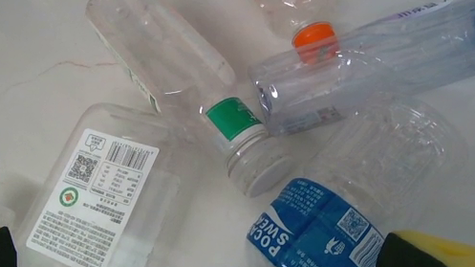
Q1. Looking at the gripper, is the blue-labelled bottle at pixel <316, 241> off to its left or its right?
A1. right

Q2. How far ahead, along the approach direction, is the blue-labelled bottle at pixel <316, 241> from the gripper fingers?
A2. 0.062 m

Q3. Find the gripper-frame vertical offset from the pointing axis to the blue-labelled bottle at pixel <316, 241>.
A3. down: 0.061 m

